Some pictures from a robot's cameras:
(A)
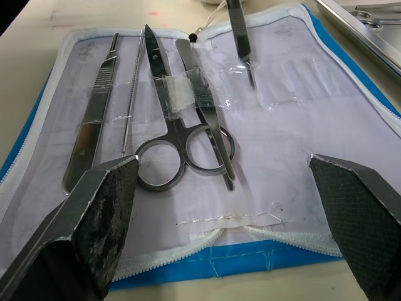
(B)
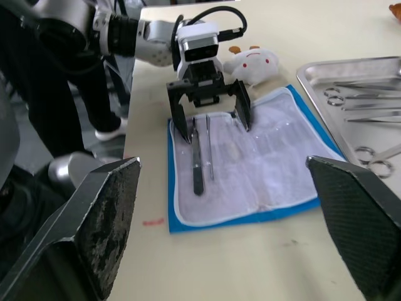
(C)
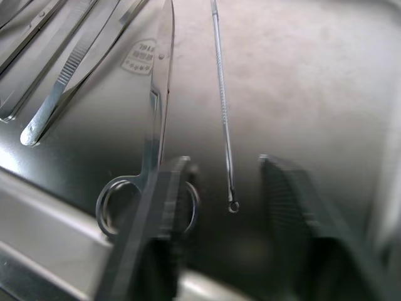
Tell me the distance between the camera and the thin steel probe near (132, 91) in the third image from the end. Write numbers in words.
Five inches.
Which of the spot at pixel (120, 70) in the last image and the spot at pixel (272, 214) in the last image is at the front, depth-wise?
The spot at pixel (272, 214) in the last image.
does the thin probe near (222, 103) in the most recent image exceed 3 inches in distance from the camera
Yes.
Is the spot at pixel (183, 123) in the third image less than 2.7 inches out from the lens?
No.
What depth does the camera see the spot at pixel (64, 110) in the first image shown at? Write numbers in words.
Five inches.
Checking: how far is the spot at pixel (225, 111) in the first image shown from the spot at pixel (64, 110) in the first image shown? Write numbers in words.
Three inches.
